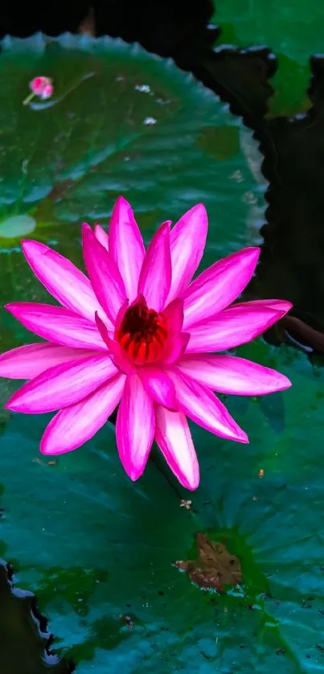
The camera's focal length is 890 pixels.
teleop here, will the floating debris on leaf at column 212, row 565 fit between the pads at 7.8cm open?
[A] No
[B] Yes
[B]

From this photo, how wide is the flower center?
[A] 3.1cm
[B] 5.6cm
[A]

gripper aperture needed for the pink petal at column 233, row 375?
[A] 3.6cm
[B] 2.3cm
[B]

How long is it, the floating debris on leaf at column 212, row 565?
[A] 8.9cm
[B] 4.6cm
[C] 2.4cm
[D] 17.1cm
[B]

